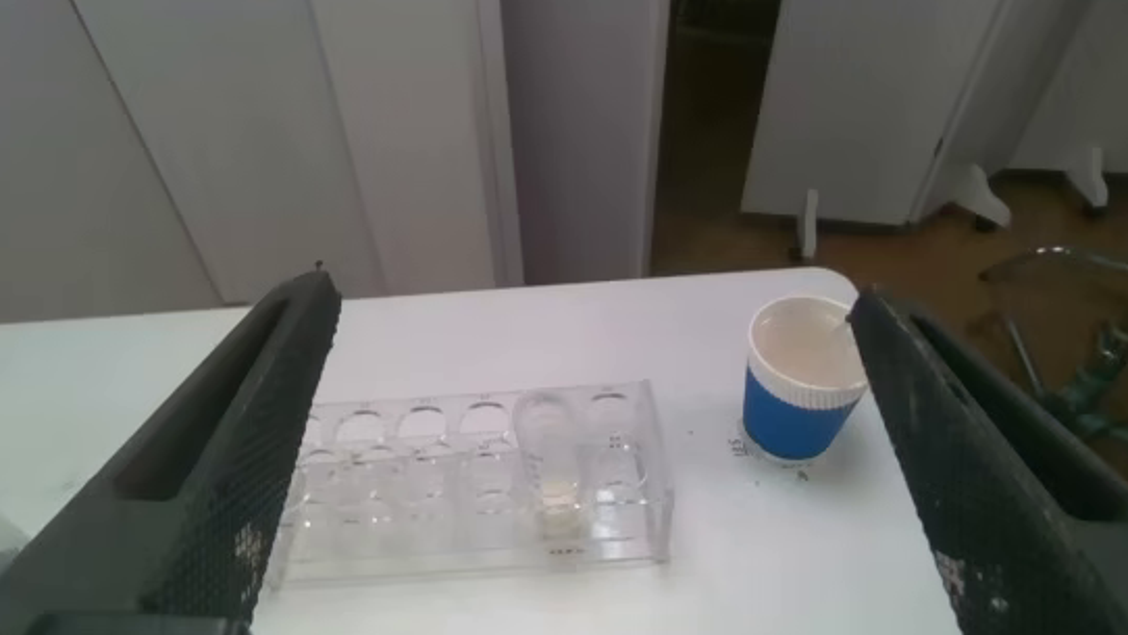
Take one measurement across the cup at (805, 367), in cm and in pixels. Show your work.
Actual size ≈ 10.4 cm
Opposite edges: (805, 296), (805, 461)
Size in the image = 461 - 296 = 165 px
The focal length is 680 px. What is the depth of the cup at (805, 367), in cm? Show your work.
Distance from the camera = focal length × actual size / size in the image = 680 × 10.4 / 165 = 42.9 cm
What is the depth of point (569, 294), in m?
0.56
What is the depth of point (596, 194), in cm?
129.2
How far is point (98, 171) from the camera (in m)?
1.29
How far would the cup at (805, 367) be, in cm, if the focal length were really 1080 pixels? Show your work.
Distance from the camera = focal length × actual size / size in the image = 1080 × 10.4 / 165 = 68.1 cm
